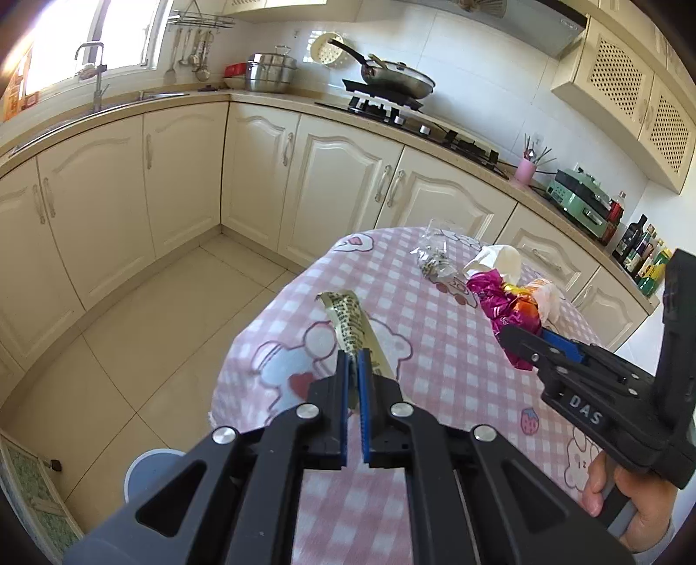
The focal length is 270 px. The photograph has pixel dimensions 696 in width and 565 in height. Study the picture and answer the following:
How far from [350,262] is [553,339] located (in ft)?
0.687

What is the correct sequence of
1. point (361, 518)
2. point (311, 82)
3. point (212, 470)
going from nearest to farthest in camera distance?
point (212, 470) < point (361, 518) < point (311, 82)

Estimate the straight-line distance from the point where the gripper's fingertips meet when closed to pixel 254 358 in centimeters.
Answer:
9.1

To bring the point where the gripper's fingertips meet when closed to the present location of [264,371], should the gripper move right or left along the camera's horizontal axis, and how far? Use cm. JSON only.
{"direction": "left", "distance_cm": 5.9}

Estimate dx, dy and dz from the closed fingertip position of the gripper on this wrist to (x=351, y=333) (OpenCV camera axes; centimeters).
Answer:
(0.1, -1.1, 1.6)

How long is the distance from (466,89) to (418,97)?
0.328 metres

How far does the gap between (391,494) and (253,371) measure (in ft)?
0.415

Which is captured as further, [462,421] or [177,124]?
[177,124]

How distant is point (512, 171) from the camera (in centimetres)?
101.9

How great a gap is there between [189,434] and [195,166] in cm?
107.2

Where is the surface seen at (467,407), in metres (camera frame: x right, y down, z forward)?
(0.094, 0.095, 0.187)

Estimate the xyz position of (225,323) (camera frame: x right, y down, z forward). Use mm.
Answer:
(-506, 135, 992)

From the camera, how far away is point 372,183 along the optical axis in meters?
0.884

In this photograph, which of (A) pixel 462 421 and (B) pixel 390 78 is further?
(B) pixel 390 78

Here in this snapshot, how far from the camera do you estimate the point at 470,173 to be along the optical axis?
0.722m

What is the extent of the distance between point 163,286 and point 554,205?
175.6 centimetres

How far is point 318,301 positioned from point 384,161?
2.467 feet

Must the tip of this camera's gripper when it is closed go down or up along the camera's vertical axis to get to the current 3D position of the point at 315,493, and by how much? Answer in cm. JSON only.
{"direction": "down", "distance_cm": 8.0}

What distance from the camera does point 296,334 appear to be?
19.8cm

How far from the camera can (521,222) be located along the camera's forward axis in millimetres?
724

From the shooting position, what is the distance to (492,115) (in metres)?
0.967

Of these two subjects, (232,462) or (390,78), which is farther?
(390,78)

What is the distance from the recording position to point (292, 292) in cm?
23.4

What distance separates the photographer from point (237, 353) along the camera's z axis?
0.205 m

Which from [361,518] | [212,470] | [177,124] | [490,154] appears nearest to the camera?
[212,470]

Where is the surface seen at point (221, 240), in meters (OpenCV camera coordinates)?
(-0.724, -0.280, 1.357)

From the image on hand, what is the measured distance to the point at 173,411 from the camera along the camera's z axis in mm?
675
